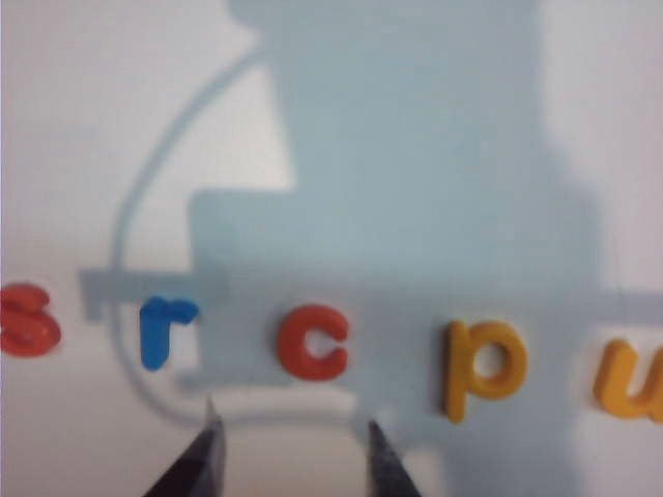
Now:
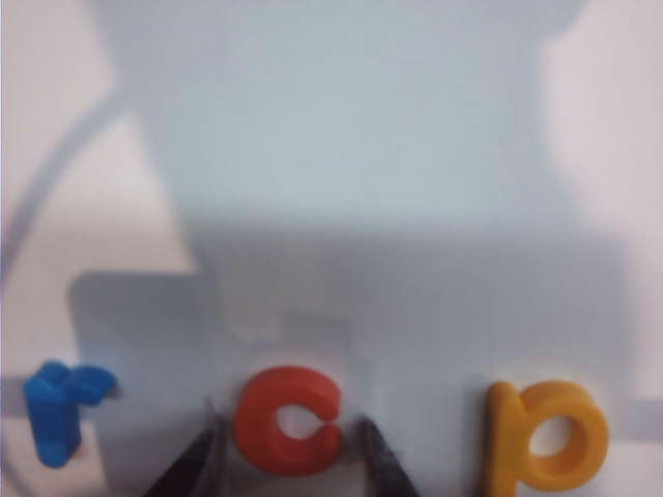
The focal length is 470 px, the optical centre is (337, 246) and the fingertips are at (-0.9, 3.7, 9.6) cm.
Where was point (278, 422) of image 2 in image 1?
[306, 341]
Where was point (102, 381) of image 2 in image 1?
[189, 310]
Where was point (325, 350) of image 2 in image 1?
[340, 293]
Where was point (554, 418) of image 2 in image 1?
[489, 345]
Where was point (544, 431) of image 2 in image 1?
[482, 354]
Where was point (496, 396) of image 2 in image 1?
[452, 330]
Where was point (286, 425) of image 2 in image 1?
[311, 345]
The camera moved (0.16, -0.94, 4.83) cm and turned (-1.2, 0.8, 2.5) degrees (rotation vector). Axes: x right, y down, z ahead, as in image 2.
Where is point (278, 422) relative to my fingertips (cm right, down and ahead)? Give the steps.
In image 1: (306, 341)
Lens distortion: small
With the camera's turn undone = (306, 341) rotated by (1.2, -0.8, -2.5) degrees = (303, 332)
Parallax in y = 332 - 422 = -90 px
Pixels from centre = 332 - 246 = 86 px
Depth = (focal length * move down - pixels from centre * move ahead) / parallax = (470 * (-0.94) - 86 * 4.83) / (-90) = (-441.8 - 415.38) / (-90) = -857.18 / (-90) = 9.5 cm
Right of the camera = (x - centre x) * depth / focal length = (278 - 337) * 9.5 / 470 = -1.2 cm
Down from the camera = (y - centre y) * depth / focal length = (422 - 246) * 9.5 / 470 = 3.6 cm
From the fingertips = (right, down, depth) - fingertips = (-1.2, 3.6, 9.5) - (-0.9, 3.7, 9.6) = (-0.3, -0.1, -0.1) cm
Would the fingertips close on that exact spot? yes
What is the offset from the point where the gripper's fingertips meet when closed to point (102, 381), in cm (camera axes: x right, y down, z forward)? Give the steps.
In image 1: (189, 310)
Lens distortion: small
With the camera's turn undone = (189, 310) rotated by (1.2, -0.8, -2.5) degrees = (185, 307)
Parallax in x = 185 - 102 = 83 px
Pixels from centre = 185 - 337 = -152 px
Depth = (focal length * move right - pixels from centre * move ahead) / parallax = (470 * 0.16 - (-152) * 4.83) / 83 = (75.2 - (-734.16)) / 83 = 809.36 / 83 = 9.8 cm
Right of the camera = (x - centre x) * depth / focal length = (102 - 337) * 9.8 / 470 = -4.9 cm
Down from the camera = (y - centre y) * depth / focal length = (381 - 246) * 9.8 / 470 = 2.8 cm
From the fingertips = (right, down, depth) - fingertips = (-4.9, 2.8, 9.8) - (-0.9, 3.7, 9.6) = (-4.0, -0.9, 0.2) cm
Would the fingertips close on that exact spot? maybe
